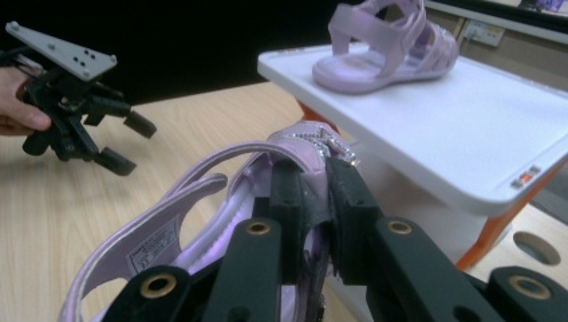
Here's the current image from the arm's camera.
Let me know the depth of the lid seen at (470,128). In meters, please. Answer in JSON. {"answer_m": 0.217}
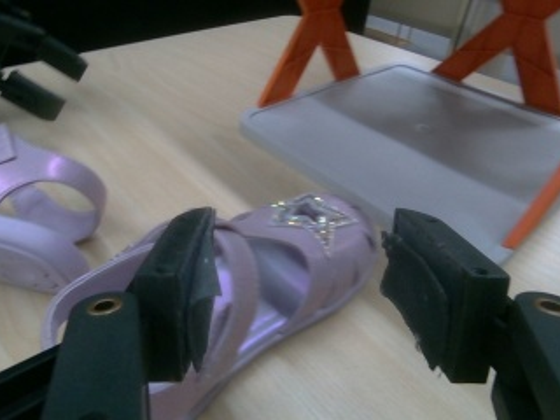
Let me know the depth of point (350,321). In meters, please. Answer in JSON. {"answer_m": 0.199}
